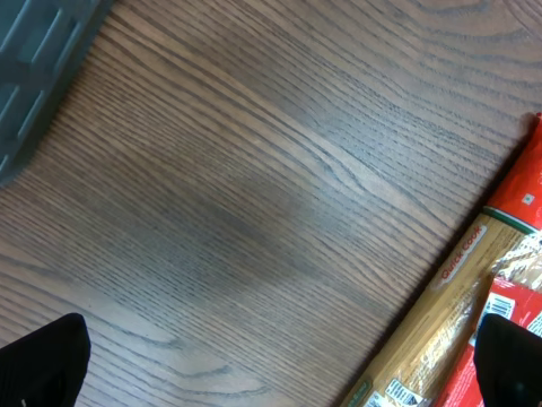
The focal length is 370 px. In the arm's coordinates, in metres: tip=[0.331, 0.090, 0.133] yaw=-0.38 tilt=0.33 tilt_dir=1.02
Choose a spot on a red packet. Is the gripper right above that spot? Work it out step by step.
Red packet: at (515, 301)
Where the gripper would land: (263, 227)
Gap right in the image ≈ 0.142 m
Gap up in the image ≈ -0.035 m
Image right, in the arm's axes = (cos(yaw), sin(yaw)) = (cos(-0.38), sin(-0.38)) = (0.929, -0.371)
Image up, in the arm's axes = (-sin(yaw), cos(yaw)) = (0.371, 0.929)
Move = gap right × image right + gap up × image up = 0.142 × (0.929, -0.371) + (-0.035) × (0.371, 0.929) = (0.119, -0.085) m
New position = tip + move = (0.331, 0.090) + (0.119, -0.085) = (0.450, 0.005) m
Length of the move = √(0.119² + (-0.085)²) = 0.146 m
Lined up (within 0.02 m)? 0.146 ≥ 0.02, so no
